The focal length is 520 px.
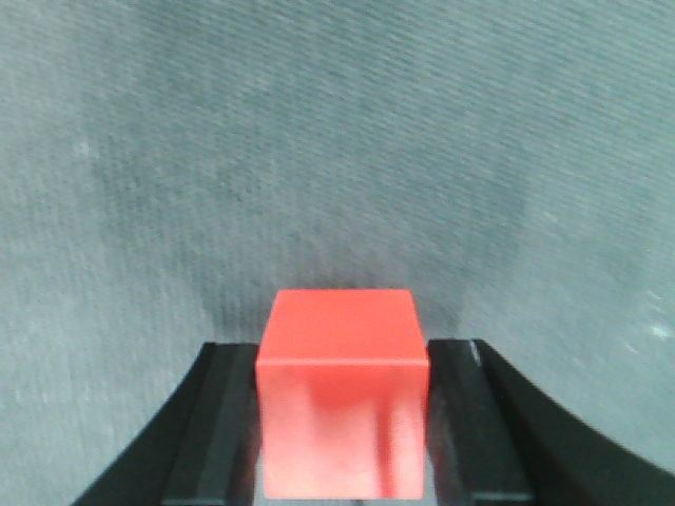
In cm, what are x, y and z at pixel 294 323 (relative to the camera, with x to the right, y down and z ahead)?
(-1.0, 1.9, 11.5)

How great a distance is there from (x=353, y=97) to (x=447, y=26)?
2.4 cm

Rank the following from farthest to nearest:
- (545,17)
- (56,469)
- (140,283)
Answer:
1. (56,469)
2. (140,283)
3. (545,17)

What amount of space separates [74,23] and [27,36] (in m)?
0.011

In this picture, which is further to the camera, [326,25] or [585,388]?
[585,388]

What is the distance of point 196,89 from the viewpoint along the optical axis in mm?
116

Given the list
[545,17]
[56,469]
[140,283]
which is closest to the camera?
[545,17]

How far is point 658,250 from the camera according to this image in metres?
0.127

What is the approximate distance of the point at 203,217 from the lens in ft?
0.413

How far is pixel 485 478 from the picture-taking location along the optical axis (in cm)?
7.5

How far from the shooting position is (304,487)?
111mm

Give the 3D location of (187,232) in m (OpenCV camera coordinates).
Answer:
(-0.037, -0.001, 0.127)

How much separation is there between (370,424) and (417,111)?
0.224ft

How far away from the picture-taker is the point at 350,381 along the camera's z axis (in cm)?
10.3

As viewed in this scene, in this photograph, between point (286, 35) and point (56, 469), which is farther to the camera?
point (56, 469)

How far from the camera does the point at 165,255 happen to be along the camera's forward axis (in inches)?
5.10

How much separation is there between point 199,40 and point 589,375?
0.418 ft

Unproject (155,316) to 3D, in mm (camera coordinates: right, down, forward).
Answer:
(-47, 21, 135)

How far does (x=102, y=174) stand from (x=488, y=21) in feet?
0.305

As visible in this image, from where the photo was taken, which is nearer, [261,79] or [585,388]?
[261,79]

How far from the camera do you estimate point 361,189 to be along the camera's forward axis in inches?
4.85

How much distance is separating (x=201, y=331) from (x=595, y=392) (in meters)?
0.106

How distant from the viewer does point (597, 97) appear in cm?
11.6
